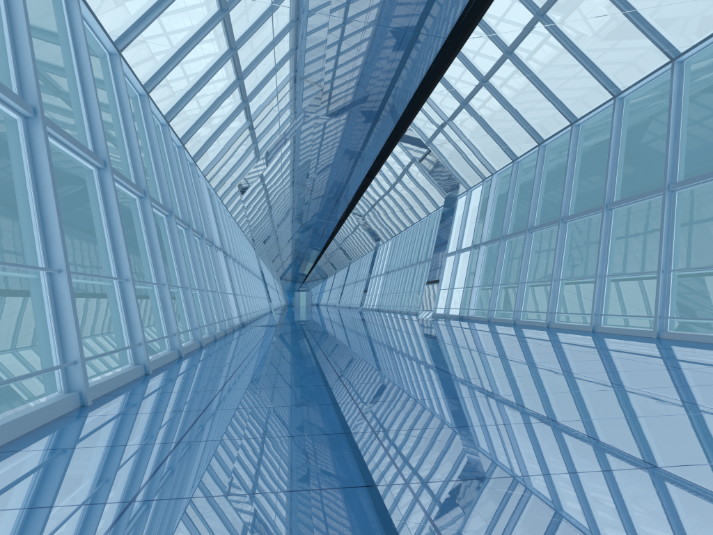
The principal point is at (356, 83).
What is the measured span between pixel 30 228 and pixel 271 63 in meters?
21.8

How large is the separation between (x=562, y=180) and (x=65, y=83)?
94.7ft

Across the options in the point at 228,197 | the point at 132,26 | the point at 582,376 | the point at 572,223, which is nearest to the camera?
the point at 582,376

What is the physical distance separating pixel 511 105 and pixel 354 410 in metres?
7.85

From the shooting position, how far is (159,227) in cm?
2138

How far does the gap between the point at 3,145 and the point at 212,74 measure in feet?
83.2

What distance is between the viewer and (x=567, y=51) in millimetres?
8494

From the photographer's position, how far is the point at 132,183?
8036 mm

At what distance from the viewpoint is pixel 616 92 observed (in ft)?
38.8

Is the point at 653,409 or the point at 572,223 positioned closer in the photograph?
the point at 653,409

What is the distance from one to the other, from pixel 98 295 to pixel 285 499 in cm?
2102

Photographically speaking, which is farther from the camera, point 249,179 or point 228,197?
point 228,197

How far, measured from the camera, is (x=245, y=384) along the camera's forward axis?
202 inches

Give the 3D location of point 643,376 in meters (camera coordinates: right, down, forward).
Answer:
(2.36, 2.41, 4.85)

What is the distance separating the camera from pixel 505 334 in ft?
35.1

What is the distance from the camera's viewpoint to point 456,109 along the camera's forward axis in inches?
401

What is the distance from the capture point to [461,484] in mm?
2203

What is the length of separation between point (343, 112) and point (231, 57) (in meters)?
2.42

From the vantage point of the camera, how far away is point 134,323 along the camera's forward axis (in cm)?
627

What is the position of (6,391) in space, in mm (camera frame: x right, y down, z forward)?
(-13654, 12019, 23005)

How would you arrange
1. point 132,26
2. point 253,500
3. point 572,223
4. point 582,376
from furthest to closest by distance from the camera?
point 572,223, point 132,26, point 582,376, point 253,500

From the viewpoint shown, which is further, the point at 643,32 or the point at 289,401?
the point at 643,32

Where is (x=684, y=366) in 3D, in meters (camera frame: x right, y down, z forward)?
(3.02, 2.60, 5.43)
